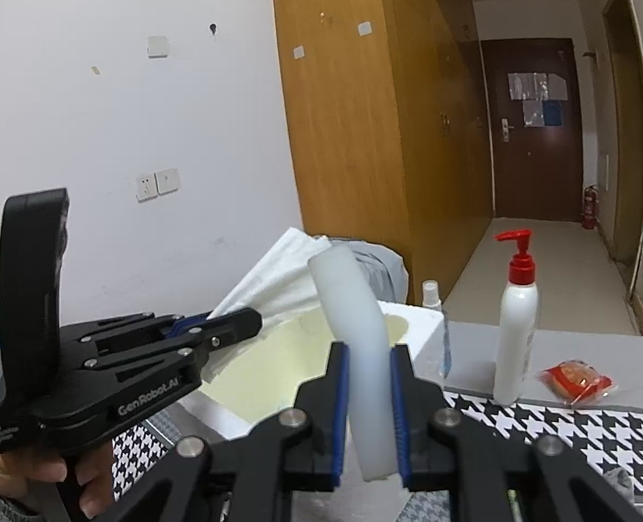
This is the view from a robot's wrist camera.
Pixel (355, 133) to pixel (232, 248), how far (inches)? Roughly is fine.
about 29 inches
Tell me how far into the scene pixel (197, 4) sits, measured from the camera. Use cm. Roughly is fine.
about 105 centimeters
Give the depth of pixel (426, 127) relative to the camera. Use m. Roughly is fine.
about 1.56 meters
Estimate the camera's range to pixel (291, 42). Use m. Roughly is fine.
about 1.41 meters
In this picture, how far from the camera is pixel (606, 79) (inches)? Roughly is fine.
about 68 inches
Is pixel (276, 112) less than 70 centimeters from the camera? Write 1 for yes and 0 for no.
0
